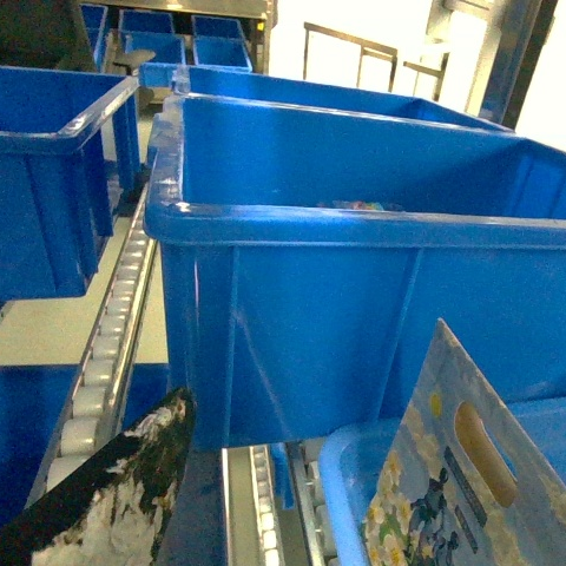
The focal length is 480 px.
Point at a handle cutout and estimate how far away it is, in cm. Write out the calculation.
Pixel: (472, 433)
Opposite edges: (457, 408), (512, 502)
Apparent span = √((512 - 457)² + (502 - 408)²) = 109 px
True span ≈ 4.2 cm
Depth = focal length · true span / apparent span = 480 · 4.2 / 109 = 18.5 cm
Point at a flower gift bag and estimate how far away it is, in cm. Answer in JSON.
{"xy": [468, 494], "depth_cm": 18.9}
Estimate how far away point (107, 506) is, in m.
0.069
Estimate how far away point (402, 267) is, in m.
0.267
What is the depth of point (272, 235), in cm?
22.9
